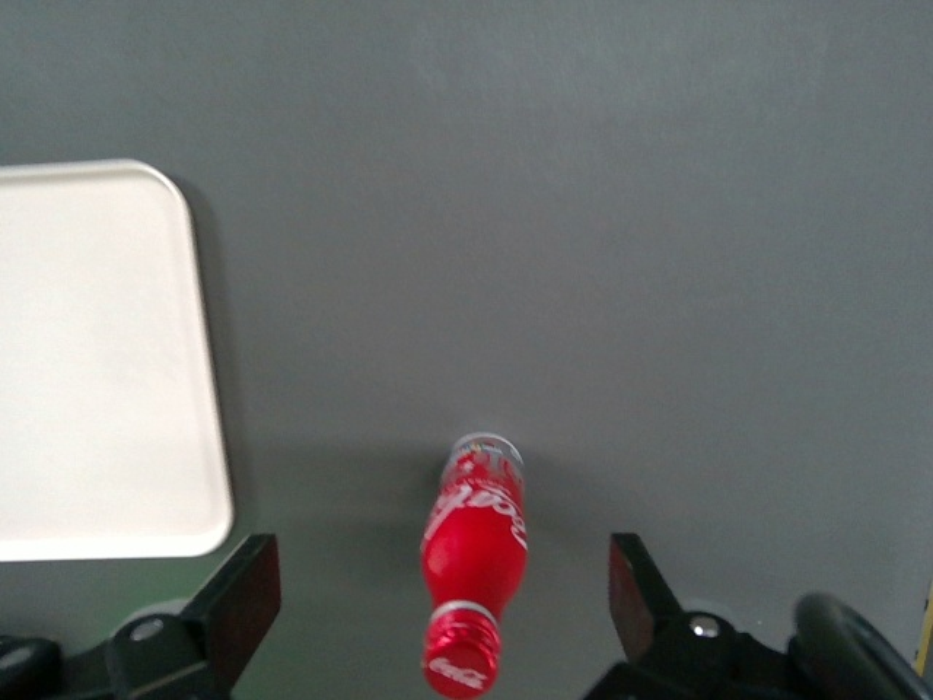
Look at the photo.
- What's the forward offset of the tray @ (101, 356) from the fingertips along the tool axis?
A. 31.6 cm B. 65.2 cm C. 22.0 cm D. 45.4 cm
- C
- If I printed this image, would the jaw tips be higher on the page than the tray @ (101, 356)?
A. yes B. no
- B
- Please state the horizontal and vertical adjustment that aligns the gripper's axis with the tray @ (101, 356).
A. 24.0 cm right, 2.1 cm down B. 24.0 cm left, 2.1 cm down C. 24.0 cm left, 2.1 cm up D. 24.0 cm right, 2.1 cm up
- C
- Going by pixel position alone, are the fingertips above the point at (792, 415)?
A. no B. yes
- A
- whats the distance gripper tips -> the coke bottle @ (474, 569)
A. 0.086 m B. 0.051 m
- A
